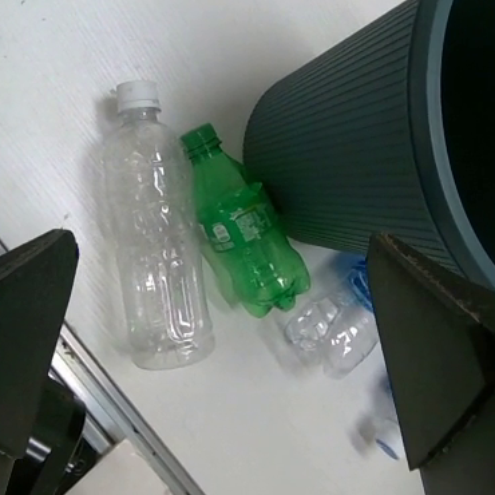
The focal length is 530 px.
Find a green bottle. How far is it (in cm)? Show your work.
Location: (249, 245)
Edge pixels: (186, 134), (281, 308)
Apparent size = √((281 − 186)² + (308 − 134)²) = 198 px
Physical size ≈ 15.7 cm
Depth = focal length × physical size / apparent size = 530 × 15.7 / 198 = 42.0 cm
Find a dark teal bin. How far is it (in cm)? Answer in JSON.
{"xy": [492, 125], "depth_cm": 41.9}
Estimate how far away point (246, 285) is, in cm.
41.5
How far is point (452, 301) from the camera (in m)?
0.093
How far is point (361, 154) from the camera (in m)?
0.295
